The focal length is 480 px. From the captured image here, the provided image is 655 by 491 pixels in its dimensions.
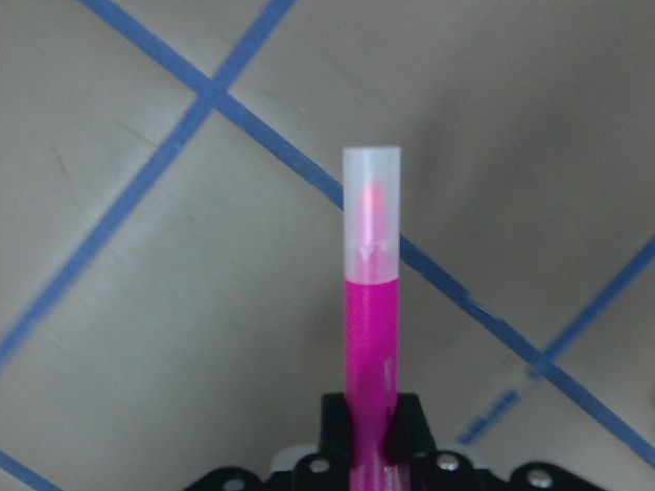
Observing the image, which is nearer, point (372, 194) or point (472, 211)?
point (372, 194)

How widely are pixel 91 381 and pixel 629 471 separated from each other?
0.324 metres

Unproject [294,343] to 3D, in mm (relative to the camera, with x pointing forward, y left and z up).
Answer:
(270, 19, -55)

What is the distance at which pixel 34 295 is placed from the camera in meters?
0.260

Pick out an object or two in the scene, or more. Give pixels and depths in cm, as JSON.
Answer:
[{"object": "pen", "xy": [370, 310], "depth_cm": 14.5}]

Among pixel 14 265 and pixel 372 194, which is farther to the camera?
pixel 14 265

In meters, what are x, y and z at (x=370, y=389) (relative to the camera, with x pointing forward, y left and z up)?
(0.144, -0.013, -0.043)

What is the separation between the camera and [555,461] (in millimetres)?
290

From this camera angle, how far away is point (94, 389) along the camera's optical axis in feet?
0.889

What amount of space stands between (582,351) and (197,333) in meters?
0.219

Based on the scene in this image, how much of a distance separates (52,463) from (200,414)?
0.299ft

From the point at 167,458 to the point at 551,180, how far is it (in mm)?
266

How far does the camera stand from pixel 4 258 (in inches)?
10.07

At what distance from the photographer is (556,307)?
272 millimetres

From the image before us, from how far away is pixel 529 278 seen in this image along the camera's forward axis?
0.878 ft

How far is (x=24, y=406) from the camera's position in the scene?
27.2 centimetres

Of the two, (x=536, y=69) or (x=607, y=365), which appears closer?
(x=536, y=69)

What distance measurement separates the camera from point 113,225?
25.4 centimetres
